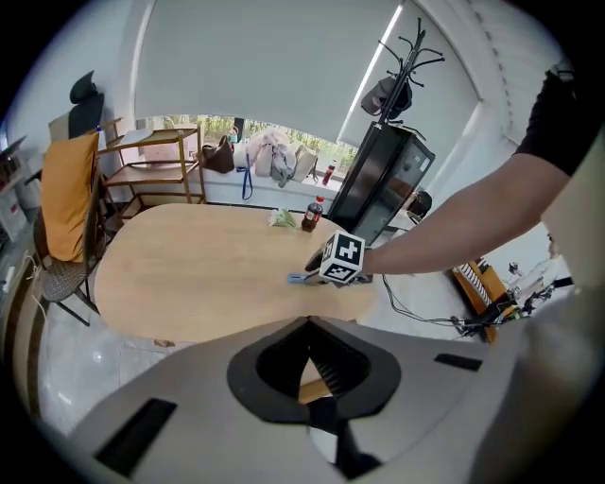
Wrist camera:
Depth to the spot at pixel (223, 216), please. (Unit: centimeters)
Approximately 49.9 centimeters.
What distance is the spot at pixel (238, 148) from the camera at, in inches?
Approximately 34.3 inches.
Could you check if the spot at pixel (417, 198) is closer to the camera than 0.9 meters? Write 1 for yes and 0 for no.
0
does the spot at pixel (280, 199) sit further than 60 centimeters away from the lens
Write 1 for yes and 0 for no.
1
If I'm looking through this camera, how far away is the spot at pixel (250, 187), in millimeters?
Approximately 1040 millimeters.
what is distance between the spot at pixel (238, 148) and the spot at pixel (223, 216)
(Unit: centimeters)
Approximately 71.4 centimeters.
